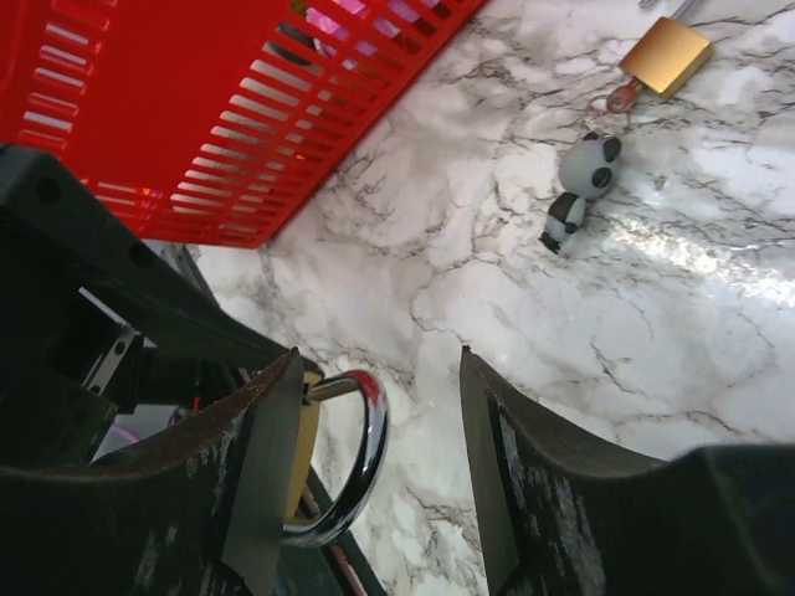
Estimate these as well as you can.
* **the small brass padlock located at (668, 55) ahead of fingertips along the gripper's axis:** 13.5 cm.
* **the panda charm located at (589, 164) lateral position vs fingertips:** Right 9.2 cm.
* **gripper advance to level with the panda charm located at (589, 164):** 10.6 cm.
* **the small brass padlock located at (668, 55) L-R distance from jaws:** Right 12.4 cm.
